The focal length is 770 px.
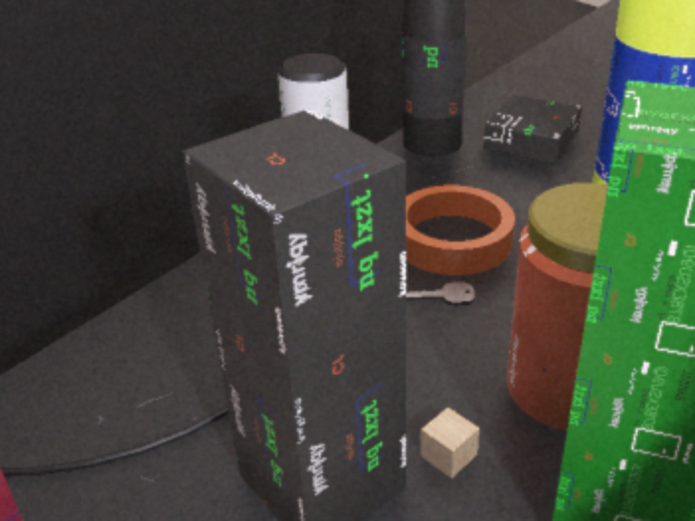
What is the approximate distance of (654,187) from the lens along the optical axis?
0.267 metres

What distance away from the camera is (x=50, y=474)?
1.471 ft

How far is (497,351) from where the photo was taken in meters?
0.513

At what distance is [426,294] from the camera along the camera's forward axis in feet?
1.844

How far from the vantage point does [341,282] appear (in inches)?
12.46

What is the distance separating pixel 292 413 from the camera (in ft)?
1.104

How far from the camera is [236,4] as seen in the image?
98.3cm

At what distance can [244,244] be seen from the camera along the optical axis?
307 millimetres

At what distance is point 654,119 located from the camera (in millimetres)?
281
